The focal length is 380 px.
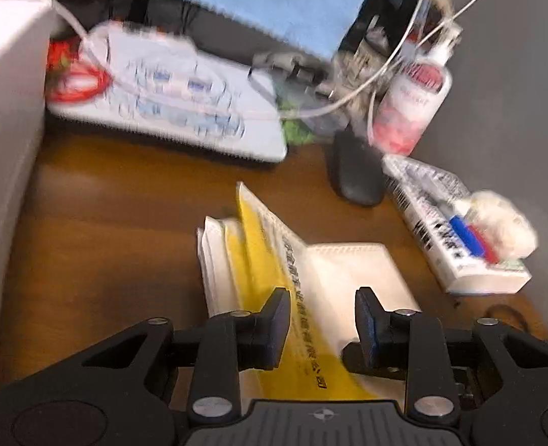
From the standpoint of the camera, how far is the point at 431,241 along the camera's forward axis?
329mm

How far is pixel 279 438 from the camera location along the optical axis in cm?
5.5

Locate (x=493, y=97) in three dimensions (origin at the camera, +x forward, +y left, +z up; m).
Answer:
(0.417, -0.287, 0.167)

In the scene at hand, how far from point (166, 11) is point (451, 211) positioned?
1.491ft

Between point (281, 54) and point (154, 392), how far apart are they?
0.502m

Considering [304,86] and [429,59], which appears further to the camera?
[304,86]

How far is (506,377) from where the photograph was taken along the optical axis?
0.061 metres

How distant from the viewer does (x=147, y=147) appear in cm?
30.4

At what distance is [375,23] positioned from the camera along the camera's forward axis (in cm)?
53.1

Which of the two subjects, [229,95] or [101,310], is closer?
[101,310]

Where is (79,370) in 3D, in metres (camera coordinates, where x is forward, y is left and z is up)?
(0.070, 0.043, -0.032)

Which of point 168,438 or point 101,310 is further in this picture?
point 101,310

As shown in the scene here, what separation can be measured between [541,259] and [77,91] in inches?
19.55

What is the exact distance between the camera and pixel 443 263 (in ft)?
1.022

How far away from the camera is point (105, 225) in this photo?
23.2 cm

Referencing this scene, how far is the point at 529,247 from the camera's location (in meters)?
0.323

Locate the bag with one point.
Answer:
(350,265)

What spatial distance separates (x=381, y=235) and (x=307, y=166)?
0.104m
